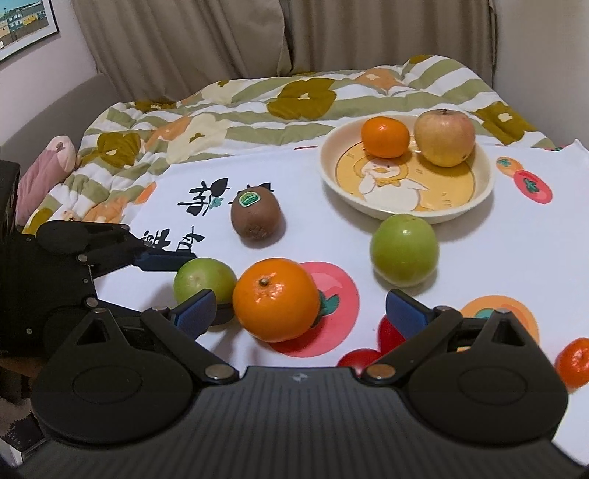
In the camera view, does sliding the apple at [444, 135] away from the kiwi mean moving it left or right?

right

Compared with the apple, which side edge of the frame is the kiwi closer to, left or right?

left

